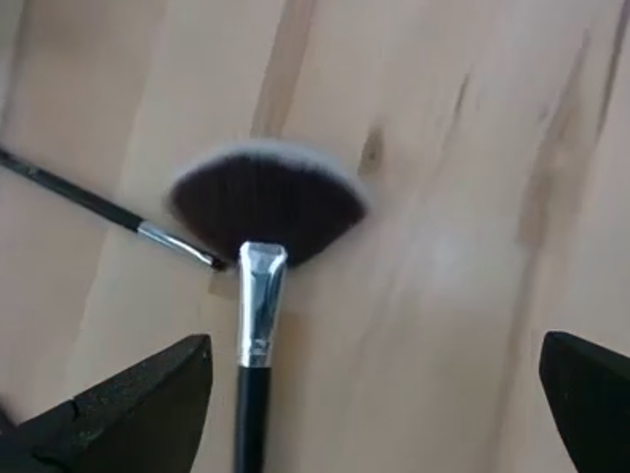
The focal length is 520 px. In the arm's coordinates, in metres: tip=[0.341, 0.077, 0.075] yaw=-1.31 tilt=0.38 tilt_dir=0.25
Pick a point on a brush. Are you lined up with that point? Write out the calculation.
Brush: at (47, 179)
Where the gripper would land: (357, 321)
Gap right in the picture ≈ -0.118 m
Gap up in the picture ≈ 0.054 m
Picture right, in the arm's axes = (cos(yaw), sin(yaw)) = (cos(-1.31), sin(-1.31)) = (0.258, -0.966)
Picture up, in the arm's axes = (-sin(yaw), cos(yaw)) = (0.966, 0.258)
Move = gap right × picture right + gap up × picture up = -0.118 × (0.258, -0.966) + 0.054 × (0.966, 0.258) = (0.022, 0.128) m
Goal = tip + move = (0.341, 0.077) + (0.022, 0.128) = (0.363, 0.205) m
Distance to move = √(0.022² + 0.128²) = 0.130 m
Lined up (within 0.02 m)? 0.130 ≥ 0.02, so no
